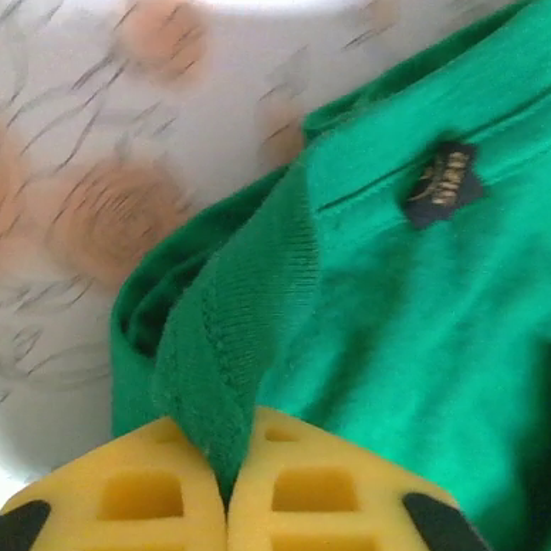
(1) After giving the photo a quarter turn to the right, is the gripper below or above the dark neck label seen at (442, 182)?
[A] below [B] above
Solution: B
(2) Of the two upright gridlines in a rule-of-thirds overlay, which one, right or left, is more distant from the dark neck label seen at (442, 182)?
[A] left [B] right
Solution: A
